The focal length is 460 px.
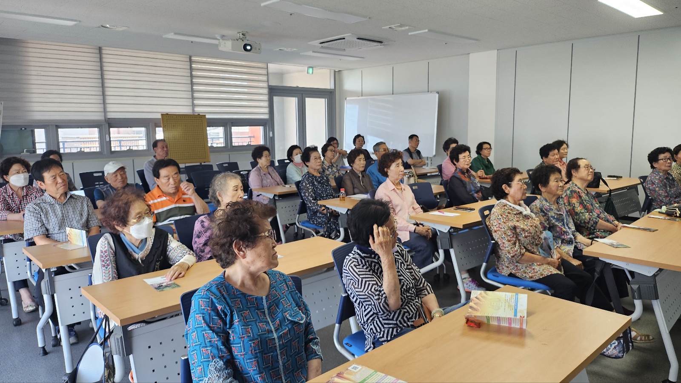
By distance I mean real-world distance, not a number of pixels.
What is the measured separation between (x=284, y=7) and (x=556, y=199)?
3.81 metres

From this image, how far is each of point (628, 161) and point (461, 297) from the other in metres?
5.88

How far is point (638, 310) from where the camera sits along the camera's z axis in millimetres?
2895

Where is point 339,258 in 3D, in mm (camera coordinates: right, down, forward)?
(-8, 358, 2441)

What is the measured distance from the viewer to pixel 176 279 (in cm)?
255

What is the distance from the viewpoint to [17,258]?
3.86 meters

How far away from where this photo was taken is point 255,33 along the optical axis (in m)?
7.46

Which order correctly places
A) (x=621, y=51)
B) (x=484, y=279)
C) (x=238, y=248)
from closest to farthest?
(x=238, y=248)
(x=484, y=279)
(x=621, y=51)

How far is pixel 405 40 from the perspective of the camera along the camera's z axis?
812 centimetres

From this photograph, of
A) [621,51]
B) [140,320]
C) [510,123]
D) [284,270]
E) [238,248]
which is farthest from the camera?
[510,123]

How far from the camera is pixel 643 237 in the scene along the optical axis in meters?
3.43

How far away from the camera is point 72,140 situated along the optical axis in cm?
878

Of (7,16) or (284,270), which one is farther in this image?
(7,16)

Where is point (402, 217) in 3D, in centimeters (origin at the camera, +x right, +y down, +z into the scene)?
(62, 26, 464)

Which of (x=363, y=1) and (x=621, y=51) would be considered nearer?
(x=363, y=1)

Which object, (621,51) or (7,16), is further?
(621,51)

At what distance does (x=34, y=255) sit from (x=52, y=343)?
88 cm

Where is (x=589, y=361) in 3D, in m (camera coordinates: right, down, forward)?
(0.89, 0.61, 1.65)

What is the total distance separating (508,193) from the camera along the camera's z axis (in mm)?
3506

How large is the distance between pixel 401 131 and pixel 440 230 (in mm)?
7308

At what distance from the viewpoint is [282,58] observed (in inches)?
403

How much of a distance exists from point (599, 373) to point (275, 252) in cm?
249

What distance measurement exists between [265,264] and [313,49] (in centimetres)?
787
